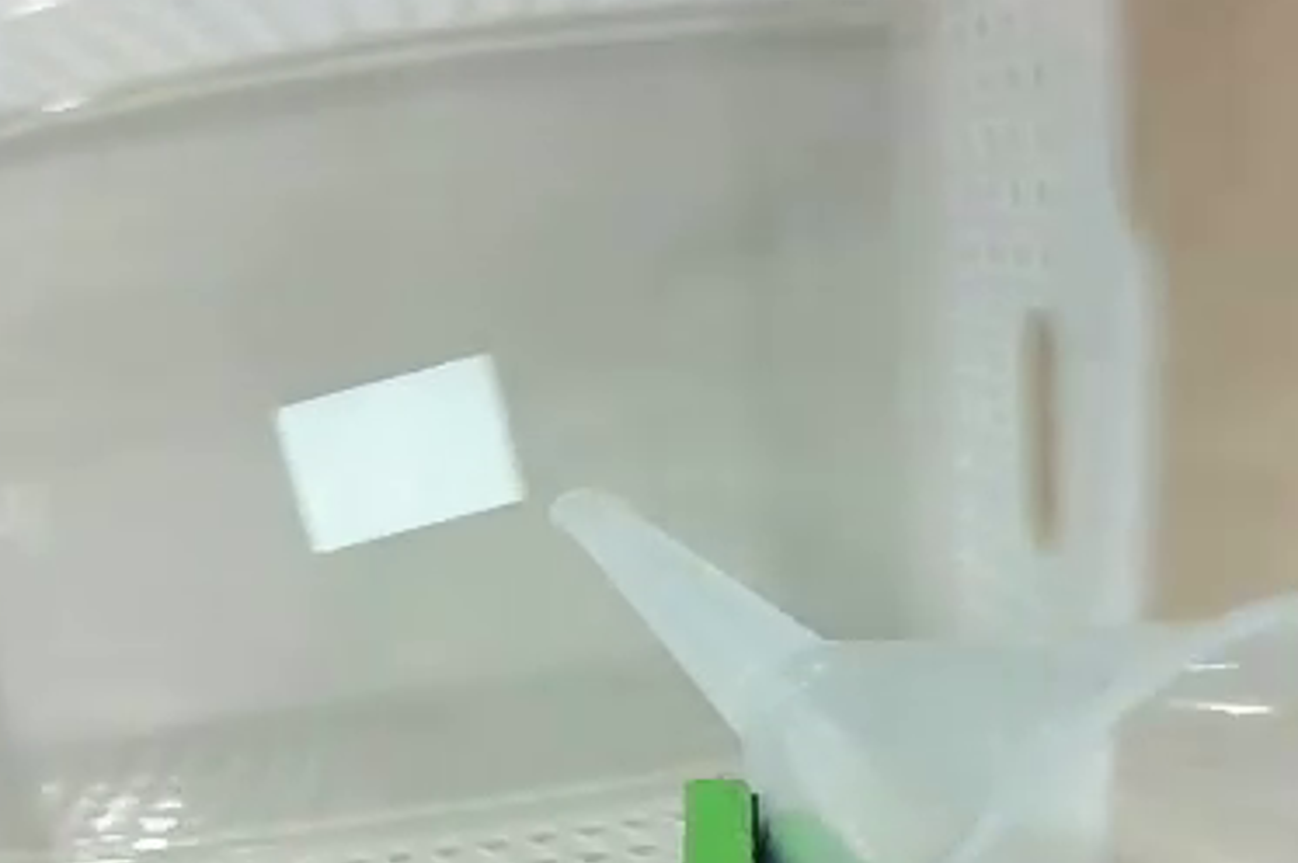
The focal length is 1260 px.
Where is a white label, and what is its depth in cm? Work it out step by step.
Pixel: (394, 450)
Opposite edges: (289, 483), (504, 427)
Size in pixels = sqrt((504 - 289)^2 + (483 - 427)^2) = 222 px
Real size: about 5.3 cm
Depth = focal length * real size / size in pixels = 1260 * 5.3 / 222 = 30.1 cm
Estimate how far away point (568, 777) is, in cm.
31.7
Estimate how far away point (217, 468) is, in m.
0.279
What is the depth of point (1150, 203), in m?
0.300
